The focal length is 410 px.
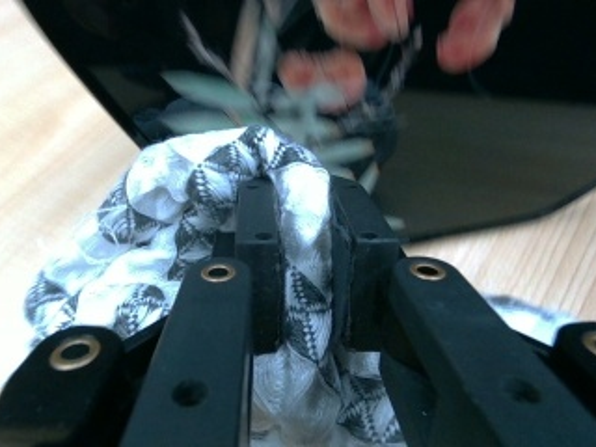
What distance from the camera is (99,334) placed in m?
0.060

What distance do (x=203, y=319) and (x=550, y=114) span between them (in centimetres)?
10.6

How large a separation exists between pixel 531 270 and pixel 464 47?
9.2cm

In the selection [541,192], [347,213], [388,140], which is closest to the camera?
[347,213]

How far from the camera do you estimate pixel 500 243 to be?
6.14 inches

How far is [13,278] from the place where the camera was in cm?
13.8

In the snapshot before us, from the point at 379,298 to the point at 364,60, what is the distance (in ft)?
0.181

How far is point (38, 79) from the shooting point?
0.669 feet

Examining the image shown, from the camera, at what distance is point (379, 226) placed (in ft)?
0.273

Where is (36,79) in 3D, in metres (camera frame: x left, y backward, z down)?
(0.139, -0.204, -0.077)

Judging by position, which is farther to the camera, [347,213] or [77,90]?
[77,90]

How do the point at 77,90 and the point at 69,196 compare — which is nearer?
the point at 69,196

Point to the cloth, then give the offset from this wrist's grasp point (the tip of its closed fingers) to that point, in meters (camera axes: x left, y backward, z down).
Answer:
(155,243), offset (0.031, 0.014, 0.009)

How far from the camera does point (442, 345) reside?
0.189 feet

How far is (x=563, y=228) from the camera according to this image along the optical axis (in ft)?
0.529

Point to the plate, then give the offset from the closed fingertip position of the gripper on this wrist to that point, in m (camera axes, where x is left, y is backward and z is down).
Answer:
(490, 148), offset (-0.059, -0.014, -0.018)

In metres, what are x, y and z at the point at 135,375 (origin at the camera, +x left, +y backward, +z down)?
(0.026, -0.063, 0.025)

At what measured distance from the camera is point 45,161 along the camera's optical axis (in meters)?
0.171
